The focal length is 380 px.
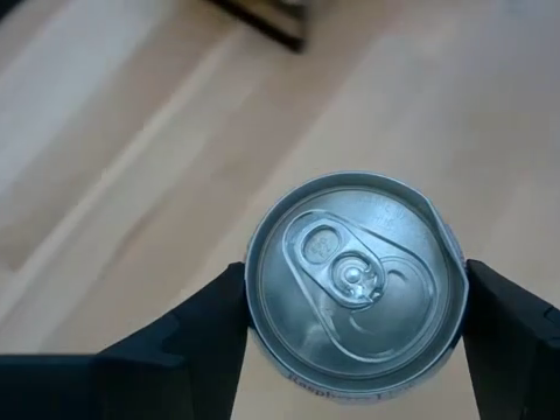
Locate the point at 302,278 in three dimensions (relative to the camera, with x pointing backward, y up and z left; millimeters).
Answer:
(-96, -17, -6)

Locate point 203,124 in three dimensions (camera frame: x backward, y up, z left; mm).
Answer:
(-268, 60, 53)

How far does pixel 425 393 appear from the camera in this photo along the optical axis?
0.716ft

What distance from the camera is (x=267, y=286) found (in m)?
0.097

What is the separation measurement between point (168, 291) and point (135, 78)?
0.156 metres

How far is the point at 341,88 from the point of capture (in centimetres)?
27.3

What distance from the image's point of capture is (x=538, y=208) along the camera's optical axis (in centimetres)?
24.6

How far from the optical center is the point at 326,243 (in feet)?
0.324

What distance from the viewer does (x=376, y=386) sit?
87 millimetres

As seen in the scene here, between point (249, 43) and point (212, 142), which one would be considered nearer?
point (212, 142)

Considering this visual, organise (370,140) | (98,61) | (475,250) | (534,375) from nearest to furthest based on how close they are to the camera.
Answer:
1. (534,375)
2. (475,250)
3. (370,140)
4. (98,61)

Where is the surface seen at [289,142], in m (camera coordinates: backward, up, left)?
(-0.263, 0.046, -0.007)

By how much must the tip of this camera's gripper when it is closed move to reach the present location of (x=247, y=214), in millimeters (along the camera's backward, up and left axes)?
(-142, 18, 36)

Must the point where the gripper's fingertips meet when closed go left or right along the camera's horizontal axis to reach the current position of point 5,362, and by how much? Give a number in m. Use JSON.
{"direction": "left", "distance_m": 0.041}

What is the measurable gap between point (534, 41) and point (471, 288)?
0.284m

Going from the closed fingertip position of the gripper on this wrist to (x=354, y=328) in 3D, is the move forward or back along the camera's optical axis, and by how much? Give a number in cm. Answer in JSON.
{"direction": "back", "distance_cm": 1.7}

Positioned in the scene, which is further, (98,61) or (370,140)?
(98,61)

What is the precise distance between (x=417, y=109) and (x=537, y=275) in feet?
0.450

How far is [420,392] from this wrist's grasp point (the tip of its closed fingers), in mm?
156

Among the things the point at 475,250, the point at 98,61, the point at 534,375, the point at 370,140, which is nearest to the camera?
the point at 534,375

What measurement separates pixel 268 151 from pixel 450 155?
12.6 centimetres

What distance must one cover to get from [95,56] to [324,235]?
0.267 meters

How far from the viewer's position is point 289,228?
10.1cm

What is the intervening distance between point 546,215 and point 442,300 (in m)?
0.211

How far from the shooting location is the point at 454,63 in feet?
0.906

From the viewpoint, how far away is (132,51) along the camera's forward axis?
28.6cm

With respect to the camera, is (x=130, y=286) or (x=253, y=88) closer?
(x=130, y=286)
